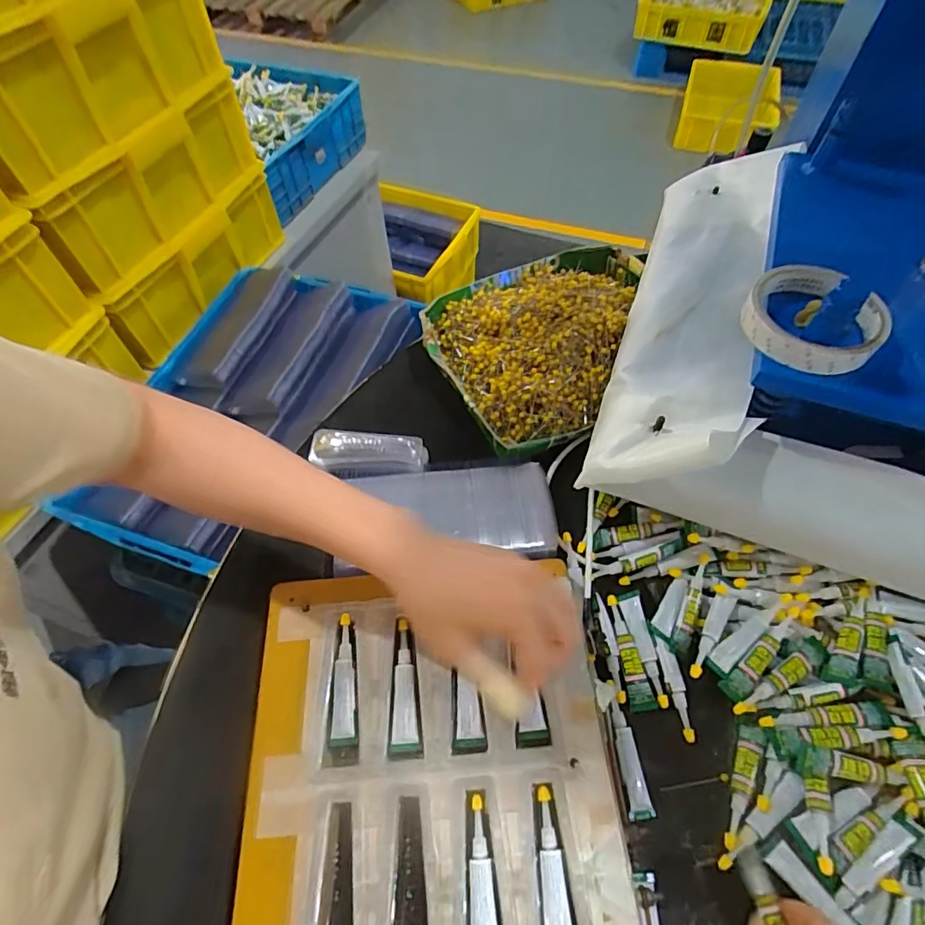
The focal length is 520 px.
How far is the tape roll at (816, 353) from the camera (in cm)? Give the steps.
Edge pixels: (740, 320), (892, 320)
Physical size ≈ 10.5 cm
Size in pixels = 892 - 740 = 152 px
Depth = focal length · physical size / size in pixels = 520 · 10.5 / 152 = 35.9 cm
